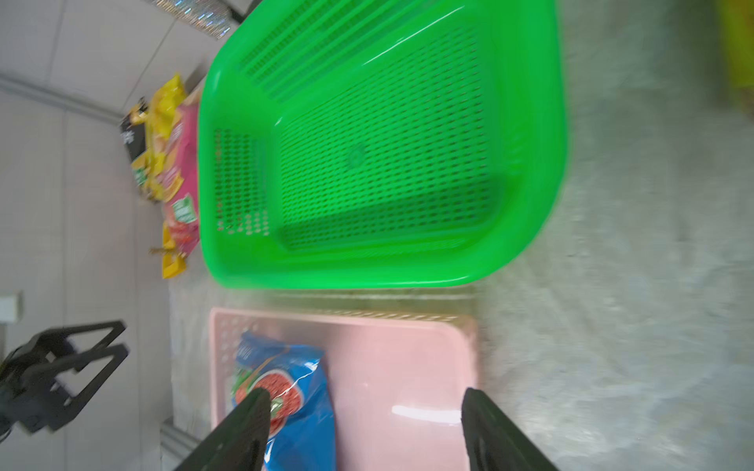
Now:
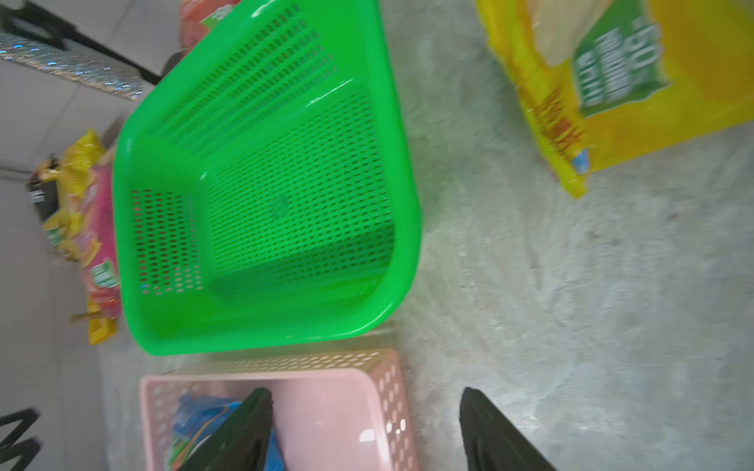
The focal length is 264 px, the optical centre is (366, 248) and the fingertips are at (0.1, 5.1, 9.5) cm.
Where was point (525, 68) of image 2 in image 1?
out of view
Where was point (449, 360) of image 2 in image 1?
[540, 337]
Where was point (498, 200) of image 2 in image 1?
[641, 154]
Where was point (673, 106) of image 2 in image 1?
out of view
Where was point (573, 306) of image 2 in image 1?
[735, 293]
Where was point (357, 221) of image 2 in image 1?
[445, 174]
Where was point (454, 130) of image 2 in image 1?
[589, 66]
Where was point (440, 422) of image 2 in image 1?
[518, 402]
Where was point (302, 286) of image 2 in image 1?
[371, 240]
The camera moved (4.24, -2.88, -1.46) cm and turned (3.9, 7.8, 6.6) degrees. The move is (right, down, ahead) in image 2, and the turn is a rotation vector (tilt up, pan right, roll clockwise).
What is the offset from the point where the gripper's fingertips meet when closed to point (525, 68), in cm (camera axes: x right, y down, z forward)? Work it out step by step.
Same point in image 1: out of view, so can't triangulate
Depth: about 16.9 cm
Right of the camera: about 10.2 cm
Down from the camera: about -10.8 cm
Offset = (right, down, depth) - fingertips = (10.2, -10.8, 16.9) - (0.1, 5.1, 9.5) = (10.1, -15.9, 7.4) cm
Between the fingers? no
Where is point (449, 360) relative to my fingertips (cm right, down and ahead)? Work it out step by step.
Same point in image 1: (540, 337)
Lens distortion: small
With the camera's turn undone = (540, 337) rotated by (-3.9, -7.8, -6.6) degrees = (505, 332)
Disparity in x = 505 - 449 = 56 px
Pixels from centre = 505 - 366 = 139 px
Depth = (focal length * move right - pixels from centre * move ahead) / disparity = (264 * 4.24 - 139 * (-1.46)) / 56 = (1119.36 - (-202.94)) / 56 = 1322.3 / 56 = 23.6 cm
Right of the camera: about 7.5 cm
Down from the camera: about 9.3 cm
Offset = (right, down, depth) - fingertips = (7.5, 9.3, 23.6) - (0.1, 5.1, 9.5) = (7.4, 4.2, 14.1) cm
Between the fingers? no
